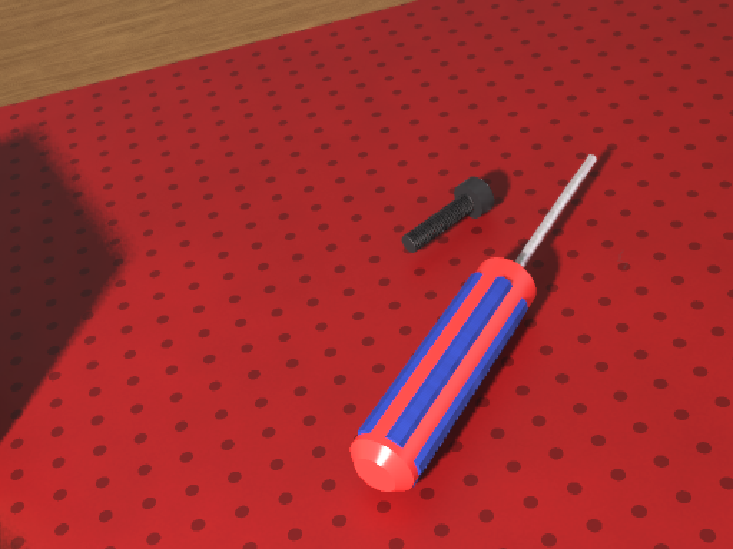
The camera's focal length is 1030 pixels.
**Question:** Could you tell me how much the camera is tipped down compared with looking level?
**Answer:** 41°

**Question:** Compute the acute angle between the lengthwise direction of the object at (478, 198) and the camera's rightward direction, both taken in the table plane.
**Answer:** 42°

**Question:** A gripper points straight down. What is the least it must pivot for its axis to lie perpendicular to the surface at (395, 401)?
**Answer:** 7°

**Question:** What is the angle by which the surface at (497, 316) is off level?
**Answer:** 54°

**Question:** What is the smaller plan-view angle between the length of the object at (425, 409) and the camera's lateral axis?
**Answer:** 59°

